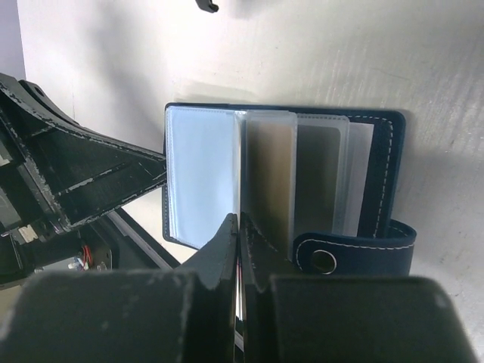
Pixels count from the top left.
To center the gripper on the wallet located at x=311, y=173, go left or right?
right

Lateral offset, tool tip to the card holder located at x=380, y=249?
right: 56 millimetres

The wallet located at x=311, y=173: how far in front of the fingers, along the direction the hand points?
15 millimetres

